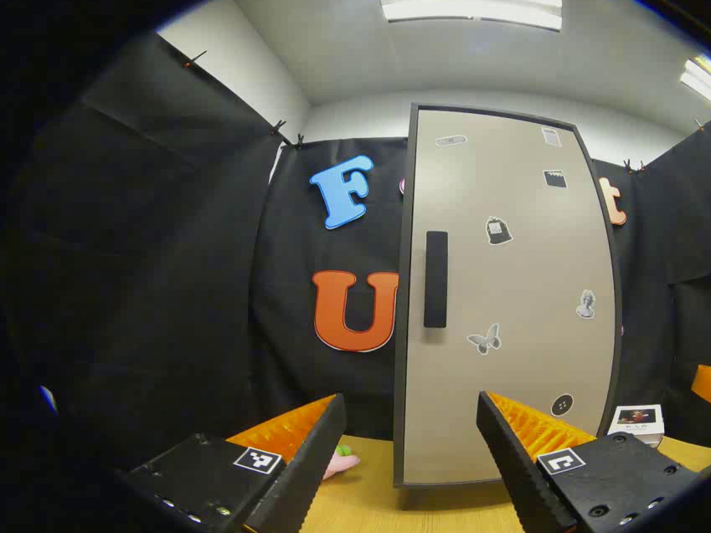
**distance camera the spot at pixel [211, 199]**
About 754 millimeters.

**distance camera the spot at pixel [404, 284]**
About 355 millimeters.

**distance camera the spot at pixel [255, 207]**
About 916 millimeters.

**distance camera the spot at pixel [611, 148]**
About 929 millimeters.

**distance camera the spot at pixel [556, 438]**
About 64 millimeters.

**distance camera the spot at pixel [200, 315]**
About 705 millimeters.

